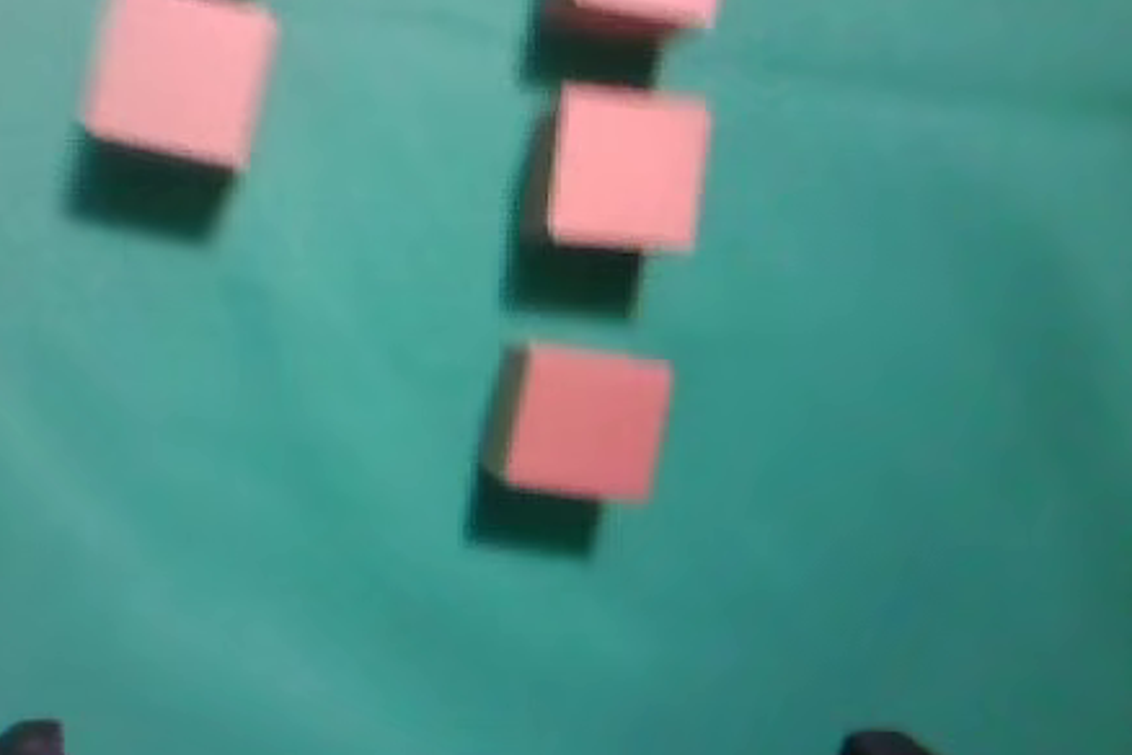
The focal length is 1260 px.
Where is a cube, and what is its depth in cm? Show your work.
Position in the image: (575, 430)
Edges: (494, 409), (662, 437)
Size in pixels = √((662 - 494)² + (437 - 409)²) = 170 px
Physical size ≈ 3.7 cm
Distance = focal length × physical size / size in pixels = 1260 × 3.7 / 170 = 27.4 cm
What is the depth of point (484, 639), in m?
0.29
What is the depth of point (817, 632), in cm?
30.2
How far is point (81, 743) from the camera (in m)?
0.28
